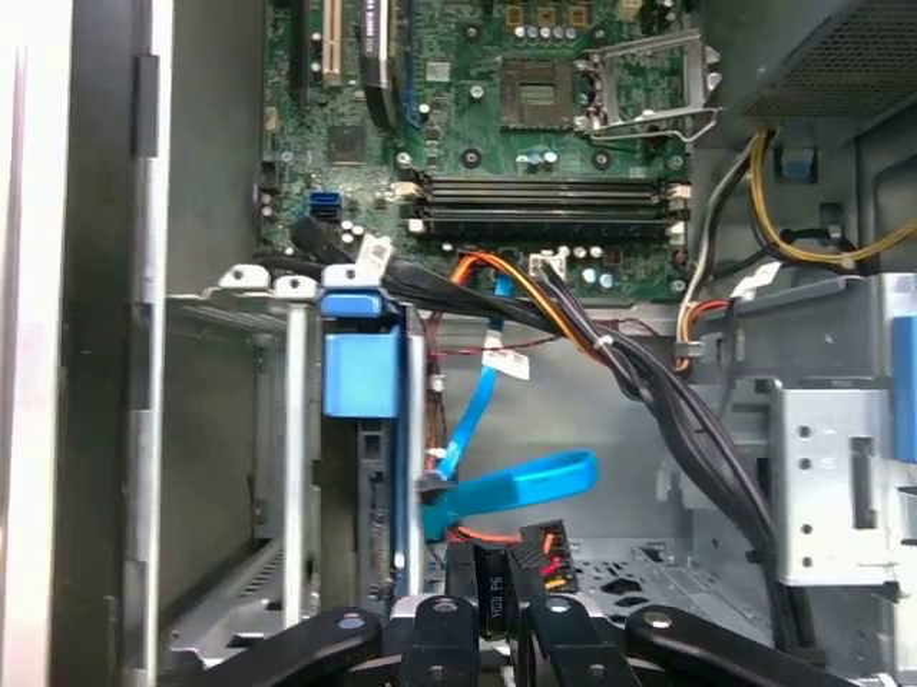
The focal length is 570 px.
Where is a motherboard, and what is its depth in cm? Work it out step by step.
Location: (447, 128)
Edge pixels: (264, 139), (688, 151)
Span in pixels = √((688 − 264)² + (151 − 139)²) = 424 px
Physical span ≈ 24.4 cm
Depth = focal length × physical span / span in pixels = 570 × 24.4 / 424 = 32.8 cm
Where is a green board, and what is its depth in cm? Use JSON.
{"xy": [463, 50], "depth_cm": 32.8}
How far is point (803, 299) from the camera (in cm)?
21.6
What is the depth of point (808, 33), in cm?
22.8
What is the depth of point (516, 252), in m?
0.304
